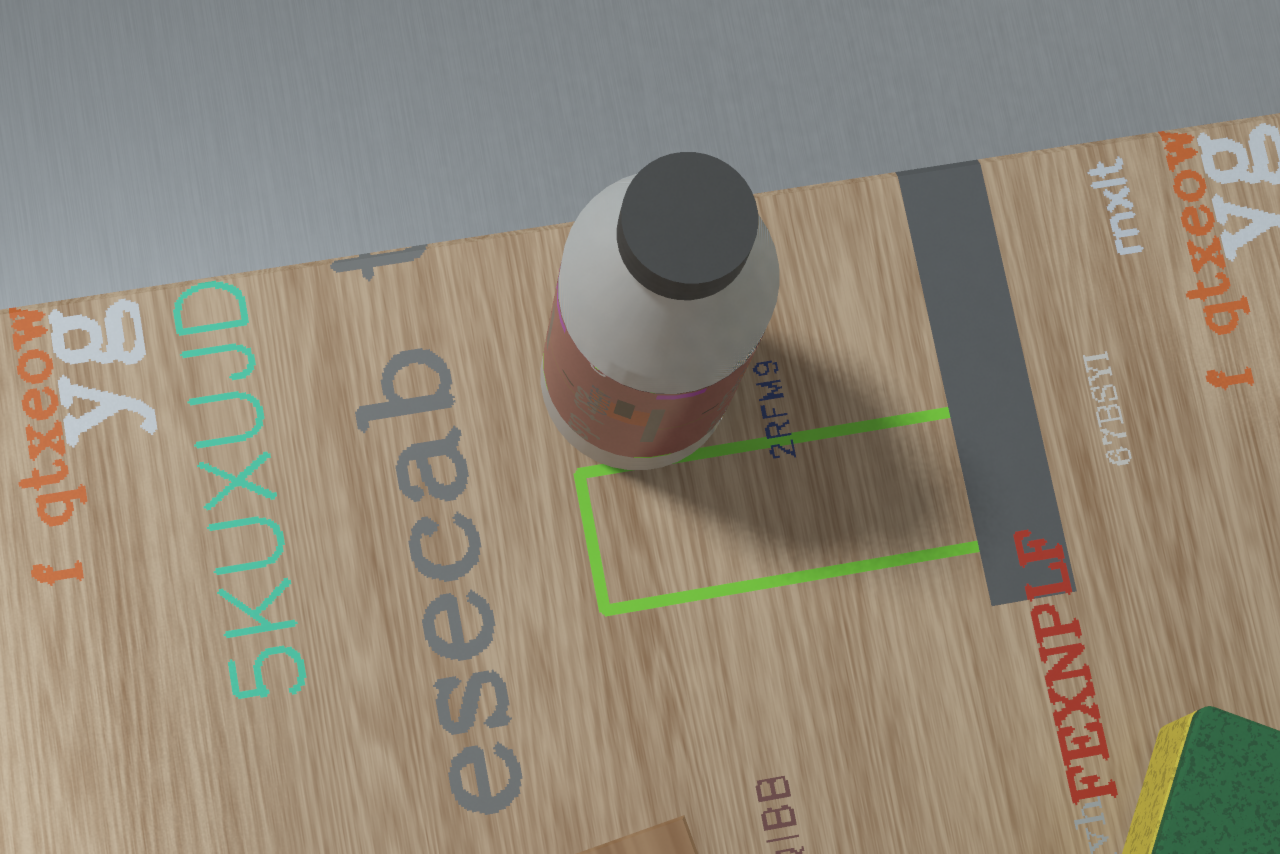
Between the spot at 1101,764 and the bottle at pixel 657,311, the one lying at greater depth is the spot at 1101,764.
Relative to the spot at 656,221, the spot at 318,514 is further back by 119 mm.
The spot at 751,173 lies at roughly 1680 mm from the camera.
Between the spot at 459,214 and the bottle at pixel 657,311, the distance is 1064 mm.
Along the optical axis, the spot at 459,214 lies beyond the spot at 1168,770 by 973 mm.
Measured in 3D, the distance from the spot at 1101,764 to the spot at 1168,770 is 28 mm.
The camera sees the spot at 563,212 at a depth of 1663 mm.
